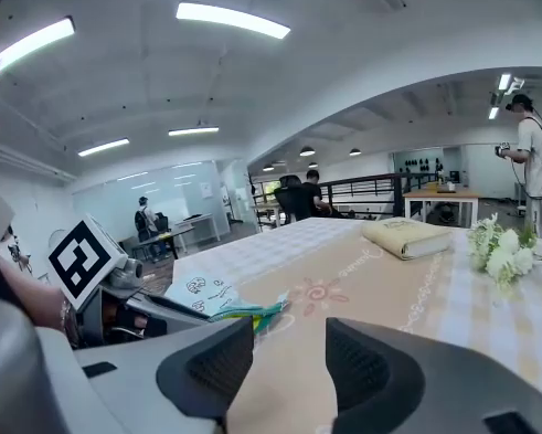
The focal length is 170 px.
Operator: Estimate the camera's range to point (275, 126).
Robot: 4060 mm
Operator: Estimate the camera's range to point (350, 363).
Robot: 56 mm
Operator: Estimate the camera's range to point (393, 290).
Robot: 219 mm
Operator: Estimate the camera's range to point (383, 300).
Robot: 205 mm
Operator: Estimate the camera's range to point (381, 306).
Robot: 196 mm
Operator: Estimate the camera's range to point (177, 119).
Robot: 4265 mm
